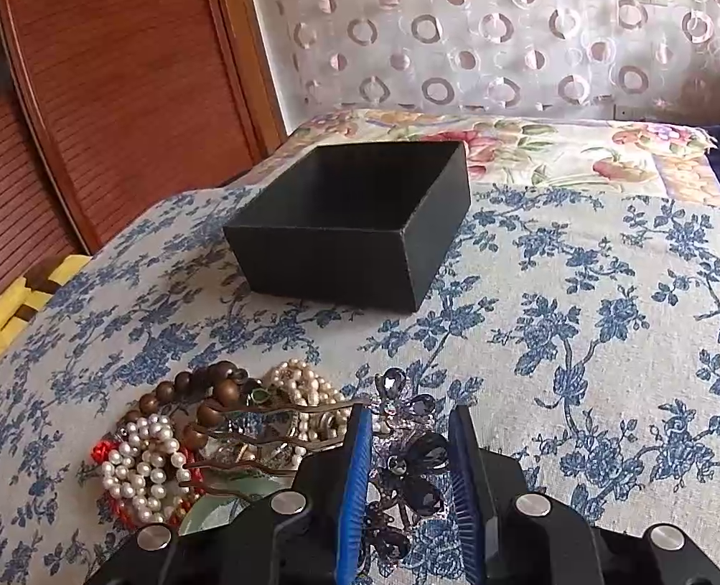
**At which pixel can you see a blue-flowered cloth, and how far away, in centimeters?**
[662, 344], 19.0 cm

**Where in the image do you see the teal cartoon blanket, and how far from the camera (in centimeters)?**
Teal cartoon blanket not found

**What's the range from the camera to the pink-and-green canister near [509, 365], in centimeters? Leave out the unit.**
Not found

